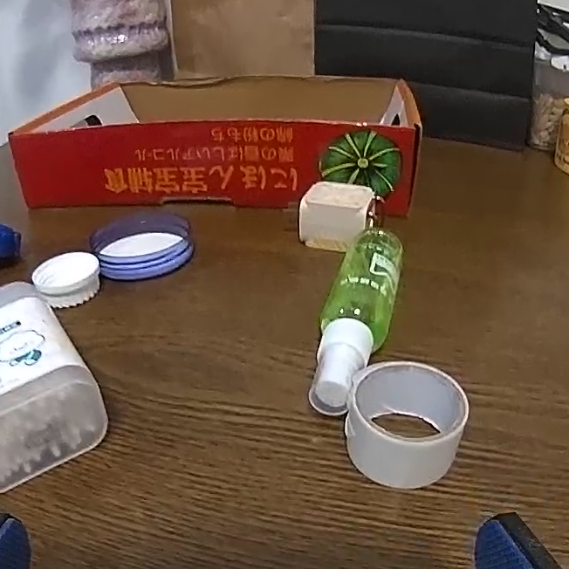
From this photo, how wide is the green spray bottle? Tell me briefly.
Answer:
3.2 cm, roughly.
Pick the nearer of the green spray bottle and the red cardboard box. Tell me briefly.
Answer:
Closer: the green spray bottle
